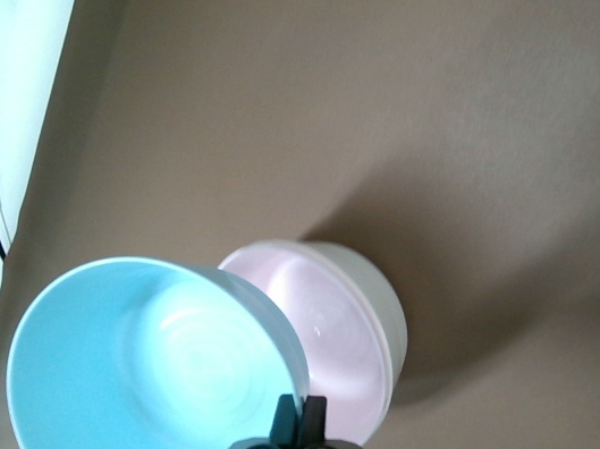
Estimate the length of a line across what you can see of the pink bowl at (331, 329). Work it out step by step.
Actual size ≈ 10.1 cm
Edge pixels: (282, 240), (389, 405)
Apparent size = √((389 - 282)² + (405 - 240)²) = 197 px
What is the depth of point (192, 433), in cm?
20.0
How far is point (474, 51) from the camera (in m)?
0.195
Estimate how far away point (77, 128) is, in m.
0.381
